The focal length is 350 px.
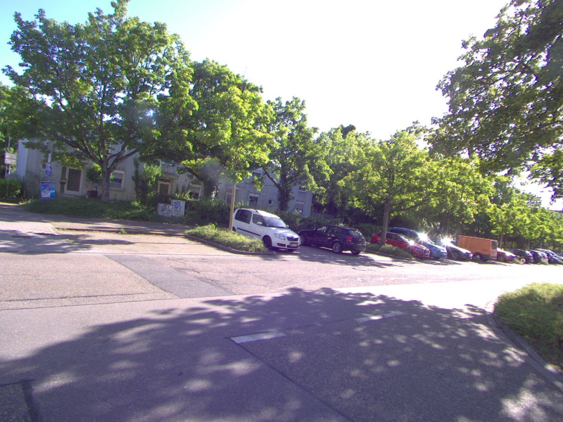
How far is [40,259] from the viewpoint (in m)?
7.68

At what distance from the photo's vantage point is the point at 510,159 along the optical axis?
918cm

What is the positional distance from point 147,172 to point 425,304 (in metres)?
26.4

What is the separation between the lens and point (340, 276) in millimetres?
10151

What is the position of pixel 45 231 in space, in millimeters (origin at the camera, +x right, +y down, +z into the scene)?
(-7688, 652, 11674)

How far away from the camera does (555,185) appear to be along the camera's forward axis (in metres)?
9.65

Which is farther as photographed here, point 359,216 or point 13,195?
point 359,216

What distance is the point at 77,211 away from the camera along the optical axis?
17.5 m

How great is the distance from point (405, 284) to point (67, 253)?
30.5ft

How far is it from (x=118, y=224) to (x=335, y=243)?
10.7 meters

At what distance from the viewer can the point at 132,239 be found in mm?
12859

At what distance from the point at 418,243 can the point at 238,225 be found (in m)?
14.1

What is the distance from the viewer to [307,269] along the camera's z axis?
10.9 meters

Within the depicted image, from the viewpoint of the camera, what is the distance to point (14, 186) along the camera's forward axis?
77.0 feet

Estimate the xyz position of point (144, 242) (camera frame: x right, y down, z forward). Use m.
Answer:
(-4.82, 1.09, 12.46)

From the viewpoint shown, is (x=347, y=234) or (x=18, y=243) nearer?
(x=18, y=243)

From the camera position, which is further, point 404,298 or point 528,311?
point 404,298

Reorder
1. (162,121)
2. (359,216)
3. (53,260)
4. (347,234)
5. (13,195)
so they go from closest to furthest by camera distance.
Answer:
1. (53,260)
2. (347,234)
3. (162,121)
4. (13,195)
5. (359,216)

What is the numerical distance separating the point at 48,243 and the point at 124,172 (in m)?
20.6

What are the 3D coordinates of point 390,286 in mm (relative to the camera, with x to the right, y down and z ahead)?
(3024, 2020, 9420)

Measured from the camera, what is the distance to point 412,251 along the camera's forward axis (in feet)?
73.2

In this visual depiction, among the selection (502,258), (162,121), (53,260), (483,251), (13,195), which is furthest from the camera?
(502,258)

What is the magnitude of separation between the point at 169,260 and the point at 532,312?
336 inches
